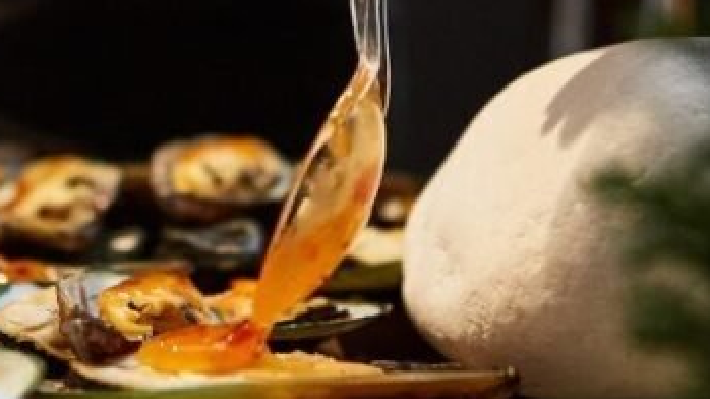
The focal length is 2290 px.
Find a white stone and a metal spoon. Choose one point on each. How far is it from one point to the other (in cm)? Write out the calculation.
White stone: at (552, 229), depth ≈ 53.8 cm
Metal spoon: at (361, 102), depth ≈ 59.2 cm
Gap in the image plane ≈ 4.9 cm
Depth gap = 59.2 - 53.8 = 5.4 cm
Total distance = √(gap in the image plane² + depth gap²) = √(4.9² + 5.4²) = 7.3 cm
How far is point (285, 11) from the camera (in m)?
1.093
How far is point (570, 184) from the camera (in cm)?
53.7
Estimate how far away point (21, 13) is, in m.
1.089
